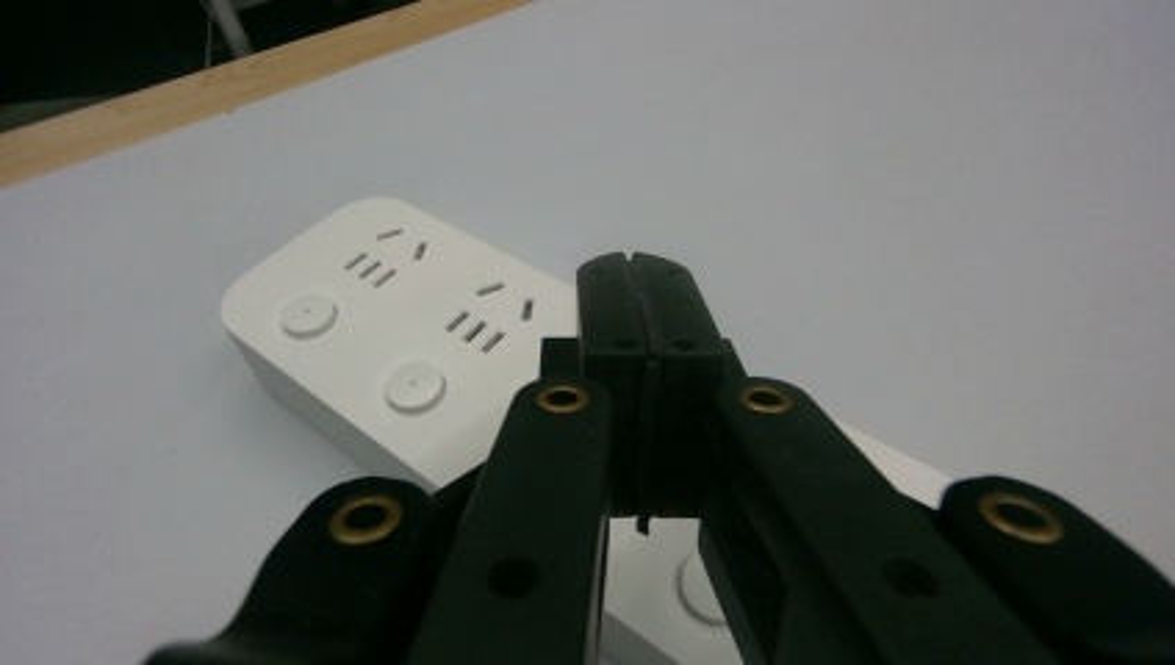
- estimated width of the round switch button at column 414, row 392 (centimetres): 1.3
